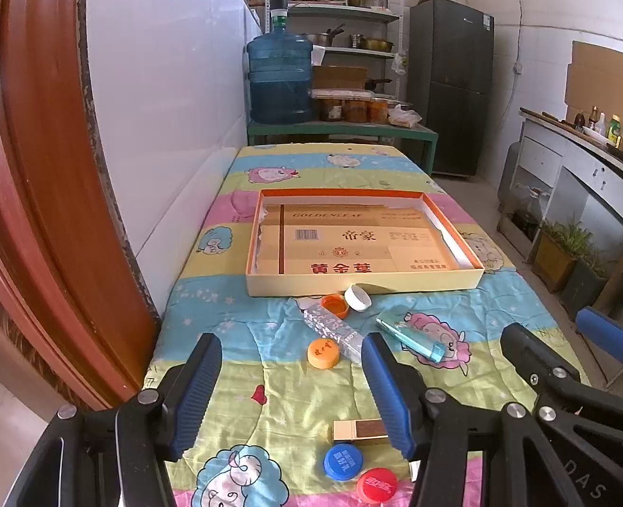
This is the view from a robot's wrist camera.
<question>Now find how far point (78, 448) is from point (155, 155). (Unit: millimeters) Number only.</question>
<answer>330</answer>
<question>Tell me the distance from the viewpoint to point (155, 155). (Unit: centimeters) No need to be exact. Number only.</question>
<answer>30</answer>
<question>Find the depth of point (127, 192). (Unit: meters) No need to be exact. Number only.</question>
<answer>0.24</answer>
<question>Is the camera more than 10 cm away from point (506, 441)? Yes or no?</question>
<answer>no</answer>
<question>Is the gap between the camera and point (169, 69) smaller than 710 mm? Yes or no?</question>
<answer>yes</answer>
